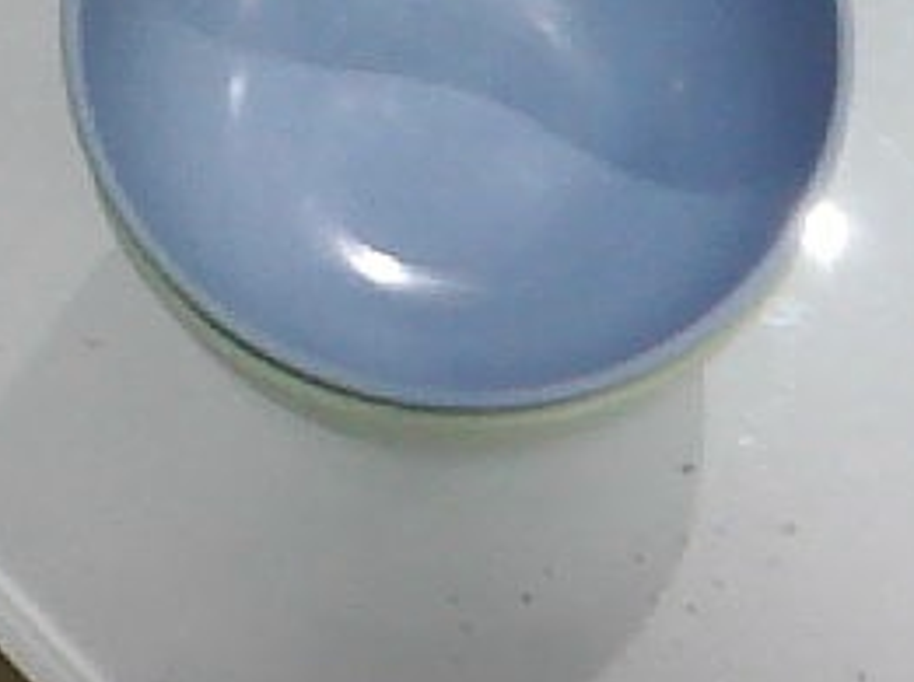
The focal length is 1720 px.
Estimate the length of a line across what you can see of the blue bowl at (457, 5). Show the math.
Actual span ≈ 13.3 cm
Edge pixels: (68, 45), (838, 45)
Span in pixels = 838 - 68 = 770 px
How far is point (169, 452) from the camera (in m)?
0.342
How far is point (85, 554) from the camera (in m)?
0.333
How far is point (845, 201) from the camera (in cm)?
37.4
